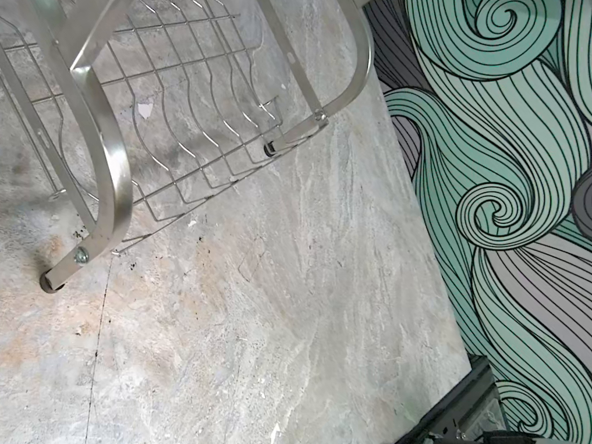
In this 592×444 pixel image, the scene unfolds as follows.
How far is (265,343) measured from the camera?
39.8 cm

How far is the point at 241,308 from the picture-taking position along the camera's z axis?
38.6cm

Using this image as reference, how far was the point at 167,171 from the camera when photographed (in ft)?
1.17

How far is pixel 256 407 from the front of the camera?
14.44 inches

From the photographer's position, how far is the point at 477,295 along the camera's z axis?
834 mm

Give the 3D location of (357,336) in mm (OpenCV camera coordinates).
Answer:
(69, 135, 529)

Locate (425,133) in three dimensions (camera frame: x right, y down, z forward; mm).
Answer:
(230, -156, 861)

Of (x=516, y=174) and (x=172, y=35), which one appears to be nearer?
(x=172, y=35)

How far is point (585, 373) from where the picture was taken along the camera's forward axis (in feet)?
2.50

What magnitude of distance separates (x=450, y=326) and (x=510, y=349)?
0.445ft

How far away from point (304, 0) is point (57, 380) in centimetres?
65.1

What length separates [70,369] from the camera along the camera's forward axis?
239 millimetres

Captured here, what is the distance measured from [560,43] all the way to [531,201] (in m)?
0.23

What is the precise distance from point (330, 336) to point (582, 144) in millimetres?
514

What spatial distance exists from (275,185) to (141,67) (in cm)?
19.9

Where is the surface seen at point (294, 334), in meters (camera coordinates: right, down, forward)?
(-0.006, 0.114, 0.436)

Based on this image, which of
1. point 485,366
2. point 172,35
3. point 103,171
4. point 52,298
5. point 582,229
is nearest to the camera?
point 103,171

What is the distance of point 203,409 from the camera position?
319mm

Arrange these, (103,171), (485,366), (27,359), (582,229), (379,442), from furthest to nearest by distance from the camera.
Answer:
(485,366) > (582,229) > (379,442) > (27,359) > (103,171)

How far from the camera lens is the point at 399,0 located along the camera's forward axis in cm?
86.8

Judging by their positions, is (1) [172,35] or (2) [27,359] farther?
(1) [172,35]

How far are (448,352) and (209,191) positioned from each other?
0.51 m

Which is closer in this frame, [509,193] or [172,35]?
[172,35]
